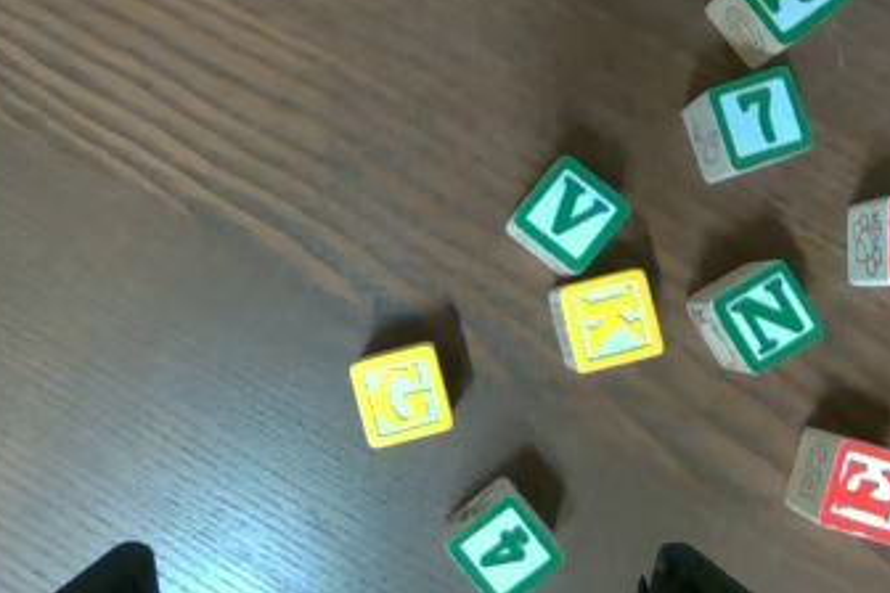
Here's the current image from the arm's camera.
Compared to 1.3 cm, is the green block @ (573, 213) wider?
Yes
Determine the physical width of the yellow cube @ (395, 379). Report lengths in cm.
The yellow cube @ (395, 379): about 3.0 cm.
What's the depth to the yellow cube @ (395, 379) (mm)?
295 mm, roughly.
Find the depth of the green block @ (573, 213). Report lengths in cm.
Close to 29.4 cm.
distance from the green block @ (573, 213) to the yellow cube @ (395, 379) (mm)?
About 83 mm, straight-line.
